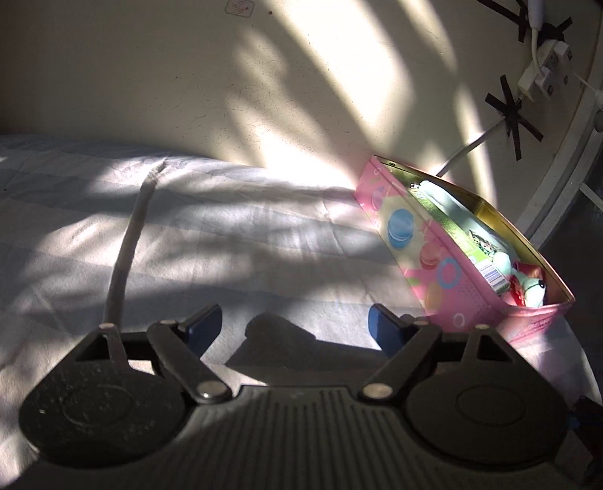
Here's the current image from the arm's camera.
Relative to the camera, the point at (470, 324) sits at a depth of 0.202 metres.
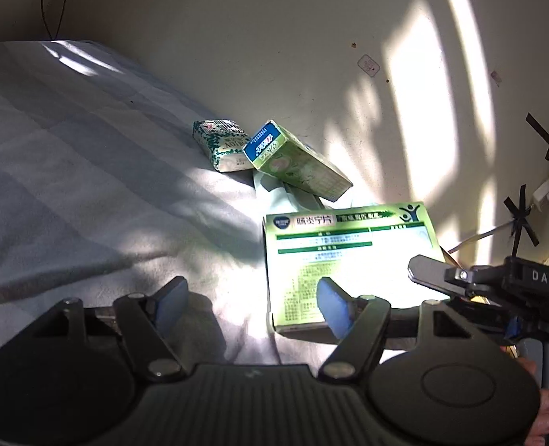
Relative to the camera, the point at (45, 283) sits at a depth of 0.107 metres.
